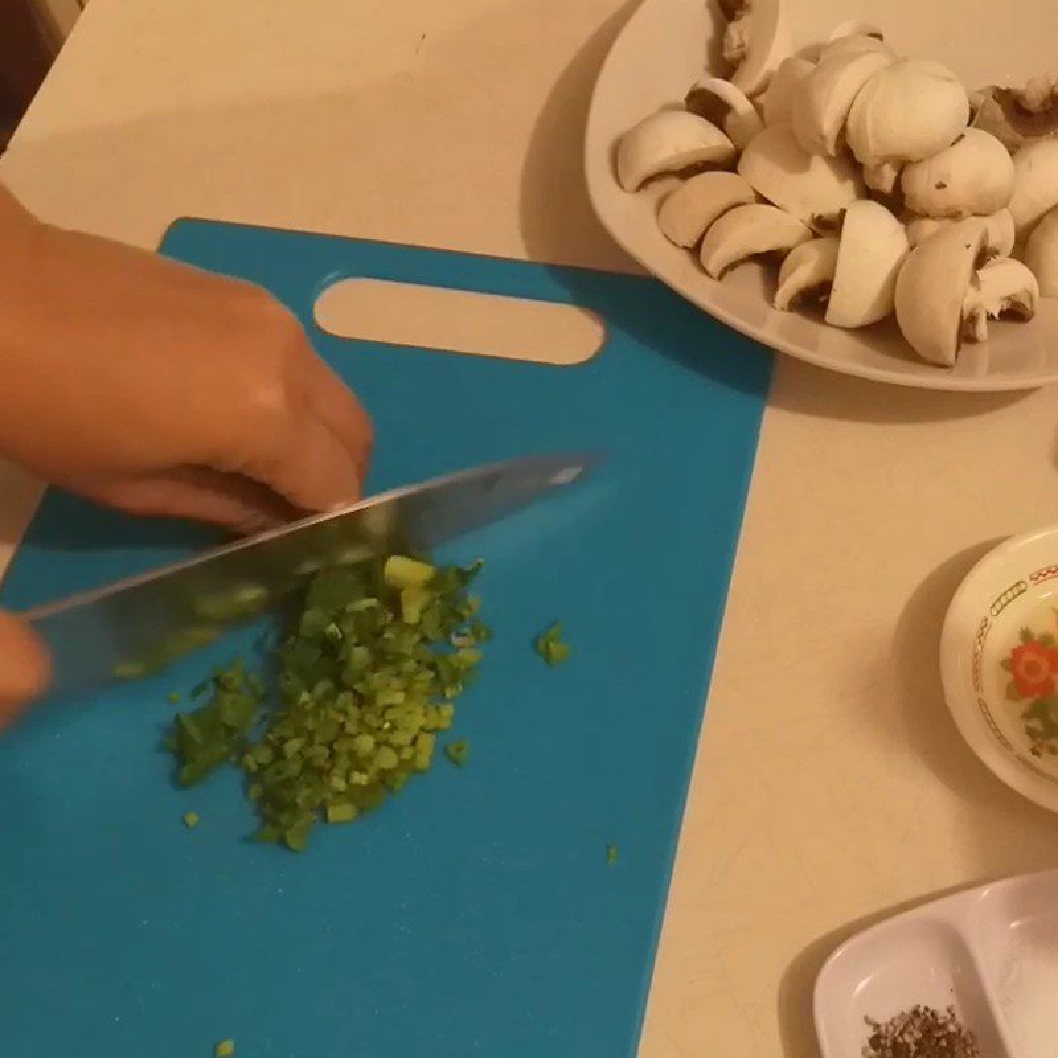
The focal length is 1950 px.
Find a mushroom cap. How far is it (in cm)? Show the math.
Location: (939, 290)
Endpoints: (922, 357), (959, 221)
Size in the image = sqrt((959 - 922)^2 + (357 - 221)^2) = 141 px
Actual size ≈ 4.5 cm
Depth = focal length * actual size / size in the image = 1950 * 4.5 / 141 = 62.2 cm
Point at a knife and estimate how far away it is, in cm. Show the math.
Location: (271, 569)
Endpoints: (53, 652), (597, 458)
Size in the image = sqrt((597 - 53)^2 + (652 - 458)^2) = 578 px
Actual size ≈ 18.7 cm
Depth = focal length * actual size / size in the image = 1950 * 18.7 / 578 = 63.1 cm
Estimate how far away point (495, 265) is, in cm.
72.0
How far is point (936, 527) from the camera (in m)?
0.650
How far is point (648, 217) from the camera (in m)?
0.673
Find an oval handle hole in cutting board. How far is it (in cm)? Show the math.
Location: (460, 322)
Endpoints: (318, 303), (603, 340)
Size in the image = sqrt((603 - 318)^2 + (340 - 303)^2) = 287 px
Actual size ≈ 10.5 cm
Depth = focal length * actual size / size in the image = 1950 * 10.5 / 287 = 71.3 cm
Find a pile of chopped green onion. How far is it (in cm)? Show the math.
Location: (344, 696)
Endpoints: (183, 783), (479, 566)
Size in the image = sqrt((479 - 183)^2 + (783 - 566)^2) = 367 px
Actual size ≈ 11.7 cm
Depth = focal length * actual size / size in the image = 1950 * 11.7 / 367 = 62.2 cm
